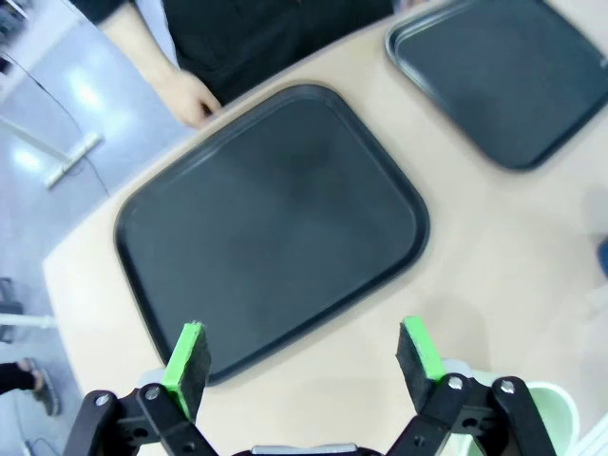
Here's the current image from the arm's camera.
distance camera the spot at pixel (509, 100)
0.362 m
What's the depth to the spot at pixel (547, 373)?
0.290 m
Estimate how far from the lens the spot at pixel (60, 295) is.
0.428 m
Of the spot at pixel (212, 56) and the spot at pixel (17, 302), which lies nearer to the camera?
the spot at pixel (212, 56)
